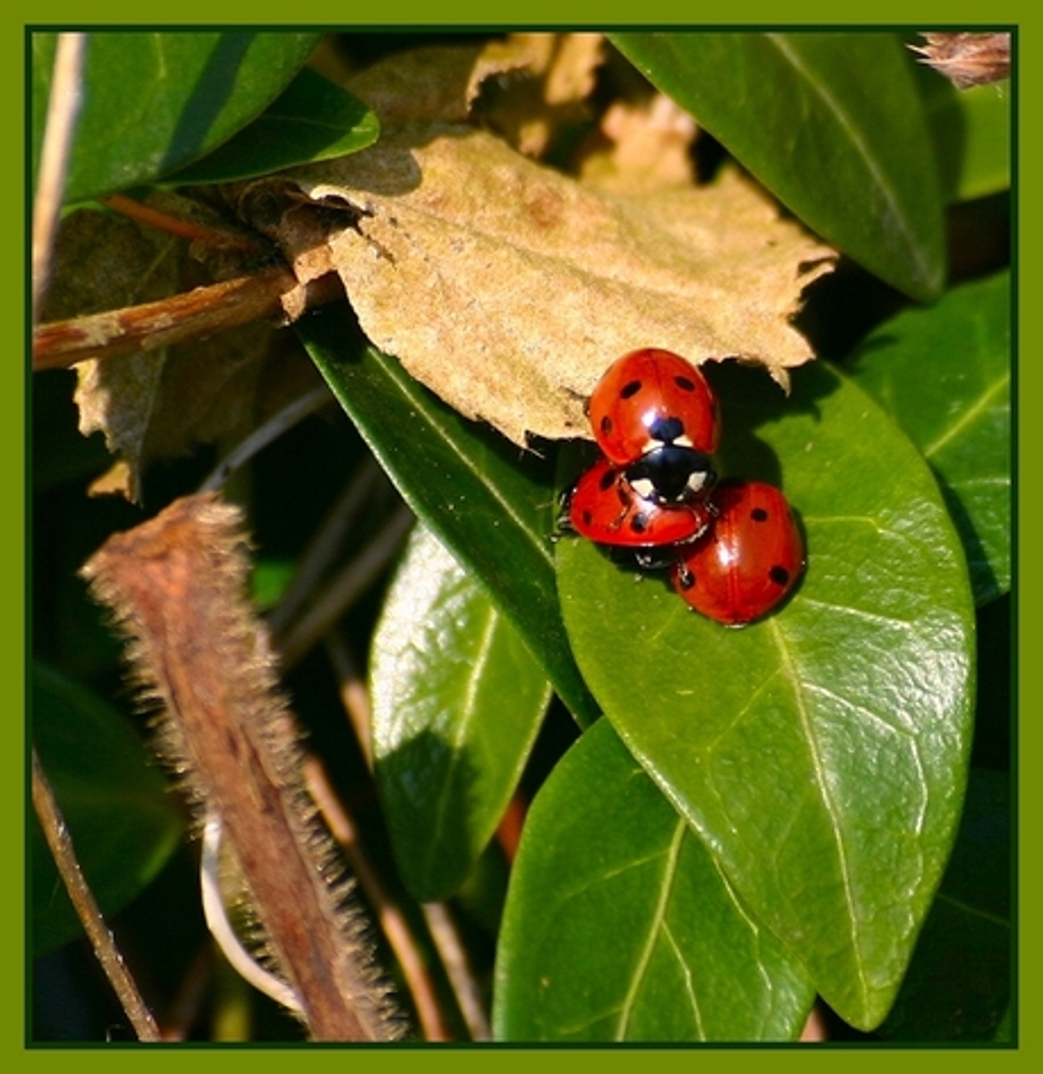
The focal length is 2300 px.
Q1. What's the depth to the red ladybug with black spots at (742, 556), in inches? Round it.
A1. 4

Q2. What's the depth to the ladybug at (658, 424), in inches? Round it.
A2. 4

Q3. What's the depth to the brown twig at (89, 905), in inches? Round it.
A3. 4

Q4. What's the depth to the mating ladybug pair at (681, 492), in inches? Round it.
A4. 4

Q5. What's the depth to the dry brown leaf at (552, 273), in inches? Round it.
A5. 4

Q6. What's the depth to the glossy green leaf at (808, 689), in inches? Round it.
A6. 4

